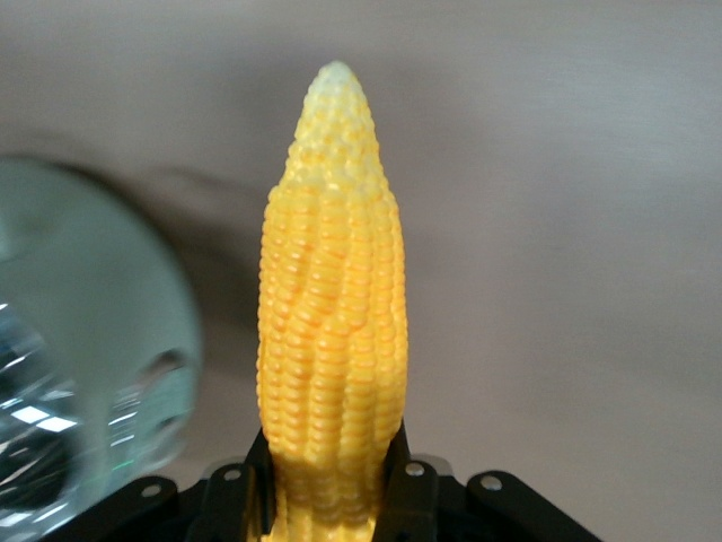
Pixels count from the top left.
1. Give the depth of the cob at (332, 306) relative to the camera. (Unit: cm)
12.4 centimeters
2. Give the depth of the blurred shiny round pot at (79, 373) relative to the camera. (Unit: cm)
22.5 centimeters
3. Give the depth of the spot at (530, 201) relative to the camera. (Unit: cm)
27.0 centimeters
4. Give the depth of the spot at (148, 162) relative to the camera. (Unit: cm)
31.1 centimeters
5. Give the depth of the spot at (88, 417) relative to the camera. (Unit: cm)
23.0 centimeters
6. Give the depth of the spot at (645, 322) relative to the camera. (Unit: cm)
28.4 centimeters
